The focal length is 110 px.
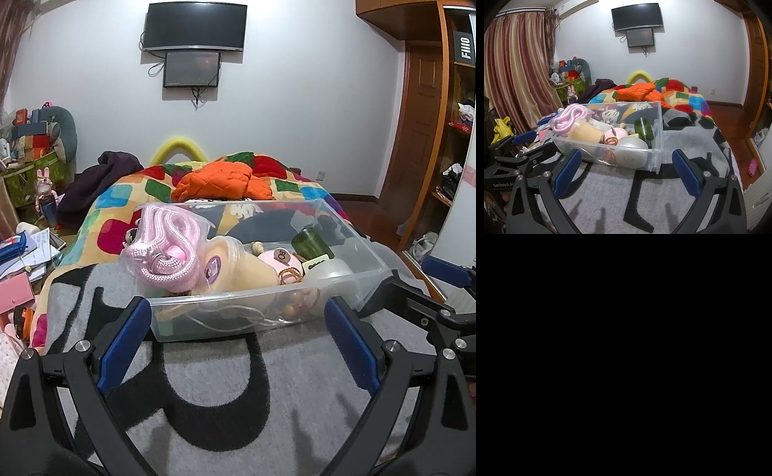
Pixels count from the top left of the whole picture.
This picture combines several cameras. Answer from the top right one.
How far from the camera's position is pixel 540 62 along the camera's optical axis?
1.294 metres

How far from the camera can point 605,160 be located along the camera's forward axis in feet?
0.711

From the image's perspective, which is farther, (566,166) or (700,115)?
(700,115)

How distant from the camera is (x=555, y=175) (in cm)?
5.9

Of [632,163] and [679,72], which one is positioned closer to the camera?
[632,163]

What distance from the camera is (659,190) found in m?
0.167

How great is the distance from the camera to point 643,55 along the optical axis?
1.498 meters

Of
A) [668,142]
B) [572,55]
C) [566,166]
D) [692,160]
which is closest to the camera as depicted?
[566,166]

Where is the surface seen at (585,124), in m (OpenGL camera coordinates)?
(-0.087, -0.010, -0.230)

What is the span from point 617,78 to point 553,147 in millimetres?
1857

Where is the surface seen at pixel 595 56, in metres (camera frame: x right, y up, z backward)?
(-0.528, 1.103, -1.653)

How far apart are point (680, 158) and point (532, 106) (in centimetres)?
193.0

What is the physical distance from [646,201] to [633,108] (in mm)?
232

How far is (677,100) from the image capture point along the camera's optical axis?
0.677 meters

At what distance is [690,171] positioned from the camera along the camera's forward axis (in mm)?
65

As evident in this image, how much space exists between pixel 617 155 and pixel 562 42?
2.459 m

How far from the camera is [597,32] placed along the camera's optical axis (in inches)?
54.93
